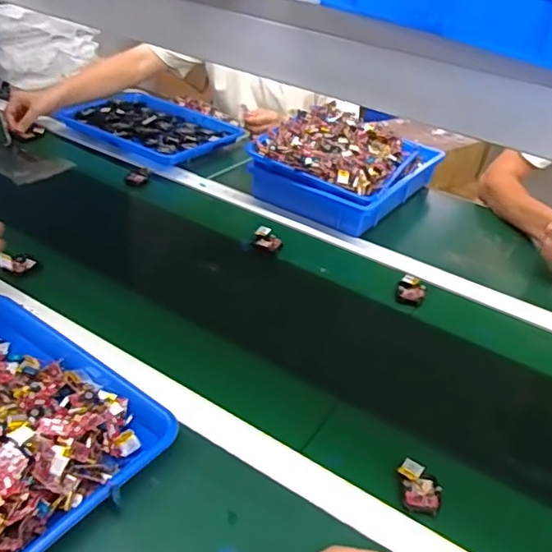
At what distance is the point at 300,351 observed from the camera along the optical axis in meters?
1.420

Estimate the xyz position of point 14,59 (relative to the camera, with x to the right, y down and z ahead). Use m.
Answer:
(-0.552, -0.457, 1.241)

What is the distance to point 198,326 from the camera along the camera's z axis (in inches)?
52.88

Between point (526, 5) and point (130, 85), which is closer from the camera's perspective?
point (526, 5)

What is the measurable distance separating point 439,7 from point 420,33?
0.027 m

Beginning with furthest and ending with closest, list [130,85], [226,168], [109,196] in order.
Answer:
1. [109,196]
2. [130,85]
3. [226,168]

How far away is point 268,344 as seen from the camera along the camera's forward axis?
4.606ft

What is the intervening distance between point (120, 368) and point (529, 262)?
667 millimetres

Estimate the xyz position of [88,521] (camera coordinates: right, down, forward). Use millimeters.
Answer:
(-159, 208, 489)

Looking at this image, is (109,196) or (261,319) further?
(109,196)

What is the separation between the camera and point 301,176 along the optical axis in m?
0.952

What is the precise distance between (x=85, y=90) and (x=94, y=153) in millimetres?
164

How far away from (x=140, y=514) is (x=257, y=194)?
614mm

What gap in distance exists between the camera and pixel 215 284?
1.336 metres

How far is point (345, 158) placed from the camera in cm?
101.3

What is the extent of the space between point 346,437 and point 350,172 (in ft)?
1.578

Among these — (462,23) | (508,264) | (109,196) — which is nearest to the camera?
(462,23)

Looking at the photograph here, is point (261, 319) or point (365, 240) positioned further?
point (261, 319)

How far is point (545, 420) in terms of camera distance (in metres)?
1.127

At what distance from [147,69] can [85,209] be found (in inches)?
15.85

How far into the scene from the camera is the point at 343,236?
0.960 metres

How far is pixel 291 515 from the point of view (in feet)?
1.746

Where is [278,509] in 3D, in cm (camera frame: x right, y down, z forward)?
(0.2, 21.8, 53.6)
